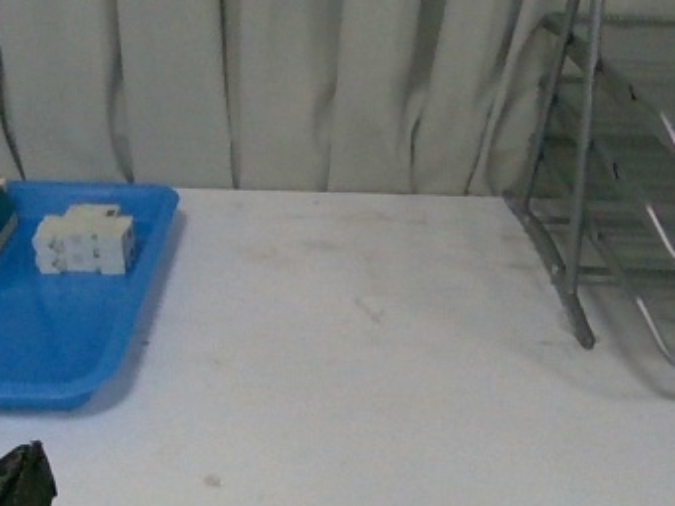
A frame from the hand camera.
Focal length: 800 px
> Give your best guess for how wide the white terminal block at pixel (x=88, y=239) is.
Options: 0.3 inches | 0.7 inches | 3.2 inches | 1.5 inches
3.2 inches
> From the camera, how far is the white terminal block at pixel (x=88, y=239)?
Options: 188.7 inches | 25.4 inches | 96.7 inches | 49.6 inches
25.4 inches
